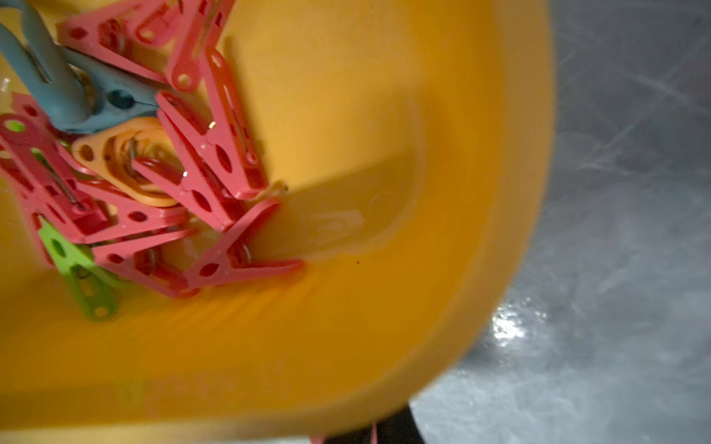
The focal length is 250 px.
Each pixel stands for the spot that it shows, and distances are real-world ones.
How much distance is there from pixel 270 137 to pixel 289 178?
0.061ft

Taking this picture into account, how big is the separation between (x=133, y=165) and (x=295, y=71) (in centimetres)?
8.6

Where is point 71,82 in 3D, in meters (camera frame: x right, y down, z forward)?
(-0.117, -0.049, 0.098)

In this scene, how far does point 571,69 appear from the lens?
8.4cm

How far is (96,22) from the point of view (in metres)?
0.105

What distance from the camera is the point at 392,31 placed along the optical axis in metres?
0.090

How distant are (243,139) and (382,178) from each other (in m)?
0.061

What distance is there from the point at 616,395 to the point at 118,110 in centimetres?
22.5

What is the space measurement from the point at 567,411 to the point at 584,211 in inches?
2.91

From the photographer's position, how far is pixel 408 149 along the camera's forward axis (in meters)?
0.093

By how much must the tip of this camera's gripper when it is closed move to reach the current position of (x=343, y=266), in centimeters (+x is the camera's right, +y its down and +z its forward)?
(-0.9, -3.2, 0.3)

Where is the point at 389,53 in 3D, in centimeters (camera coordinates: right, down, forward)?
(0.9, -5.6, 9.2)

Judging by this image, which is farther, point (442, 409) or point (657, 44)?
point (442, 409)

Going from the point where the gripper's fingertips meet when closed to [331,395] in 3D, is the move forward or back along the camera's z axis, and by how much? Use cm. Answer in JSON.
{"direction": "back", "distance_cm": 4.6}

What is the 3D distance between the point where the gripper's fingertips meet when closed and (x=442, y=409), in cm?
4.5

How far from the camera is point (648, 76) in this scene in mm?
80

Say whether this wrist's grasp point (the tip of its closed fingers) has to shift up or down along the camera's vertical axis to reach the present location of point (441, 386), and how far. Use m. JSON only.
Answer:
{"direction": "down", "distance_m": 0.018}

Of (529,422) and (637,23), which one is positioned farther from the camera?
(529,422)

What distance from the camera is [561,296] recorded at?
93mm

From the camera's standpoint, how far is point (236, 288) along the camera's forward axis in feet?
0.365

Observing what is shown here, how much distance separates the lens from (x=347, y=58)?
9.6cm

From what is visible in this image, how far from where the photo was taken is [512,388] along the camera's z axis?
0.101m

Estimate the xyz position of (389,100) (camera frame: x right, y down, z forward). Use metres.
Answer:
(0.009, -0.041, 0.094)
